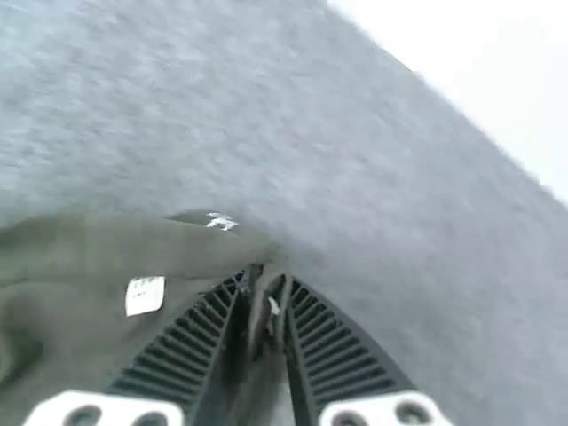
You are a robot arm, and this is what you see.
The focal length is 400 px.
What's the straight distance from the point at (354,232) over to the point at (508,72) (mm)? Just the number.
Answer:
165
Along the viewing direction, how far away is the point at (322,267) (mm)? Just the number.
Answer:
262
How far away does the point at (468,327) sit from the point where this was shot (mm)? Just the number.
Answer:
274
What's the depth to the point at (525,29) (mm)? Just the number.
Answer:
267
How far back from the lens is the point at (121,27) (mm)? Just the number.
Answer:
273
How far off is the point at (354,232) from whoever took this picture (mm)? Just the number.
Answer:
274
